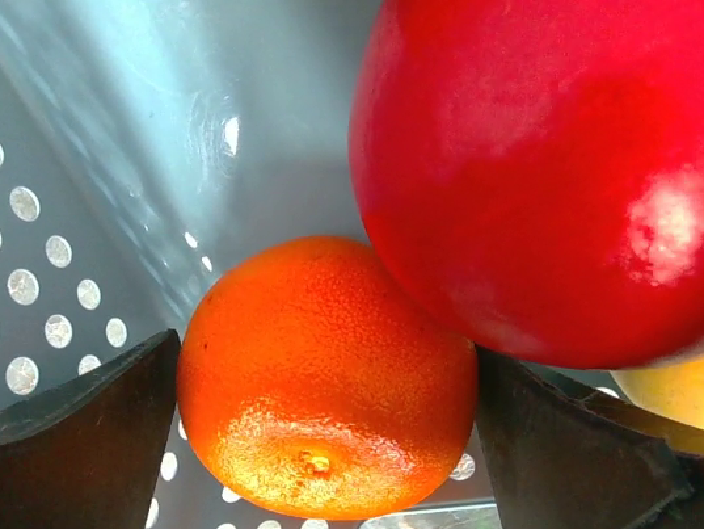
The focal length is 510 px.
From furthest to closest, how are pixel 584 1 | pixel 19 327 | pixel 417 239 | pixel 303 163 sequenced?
pixel 303 163 > pixel 19 327 > pixel 417 239 > pixel 584 1

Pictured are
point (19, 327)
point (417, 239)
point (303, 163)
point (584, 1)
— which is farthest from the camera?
point (303, 163)

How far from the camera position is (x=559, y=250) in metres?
0.069

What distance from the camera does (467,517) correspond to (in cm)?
23.4

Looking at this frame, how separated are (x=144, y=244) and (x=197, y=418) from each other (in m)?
0.066

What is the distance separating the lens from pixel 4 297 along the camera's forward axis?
0.111 metres

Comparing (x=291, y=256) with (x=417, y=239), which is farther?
(x=291, y=256)

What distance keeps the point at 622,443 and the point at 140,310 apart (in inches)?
5.24

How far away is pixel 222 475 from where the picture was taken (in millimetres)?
116

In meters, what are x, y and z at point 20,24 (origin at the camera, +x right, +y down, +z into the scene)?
(-0.082, -0.059, 0.123)

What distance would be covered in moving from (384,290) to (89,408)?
63mm

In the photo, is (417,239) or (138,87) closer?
(417,239)

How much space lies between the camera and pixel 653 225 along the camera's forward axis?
0.063 m

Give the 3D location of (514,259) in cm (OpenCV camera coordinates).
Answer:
(2.2, -0.1, 7.2)

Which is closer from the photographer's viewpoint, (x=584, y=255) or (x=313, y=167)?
(x=584, y=255)

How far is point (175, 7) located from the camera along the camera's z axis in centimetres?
12.0

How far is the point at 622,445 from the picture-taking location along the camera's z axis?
7.1 centimetres

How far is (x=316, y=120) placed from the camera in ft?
0.438

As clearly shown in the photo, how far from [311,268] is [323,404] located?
3.1 centimetres

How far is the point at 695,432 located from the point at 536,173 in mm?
49

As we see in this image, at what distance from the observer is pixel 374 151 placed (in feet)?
0.265

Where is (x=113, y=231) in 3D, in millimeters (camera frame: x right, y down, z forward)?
(-72, -10, 150)

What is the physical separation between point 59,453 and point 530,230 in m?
0.078
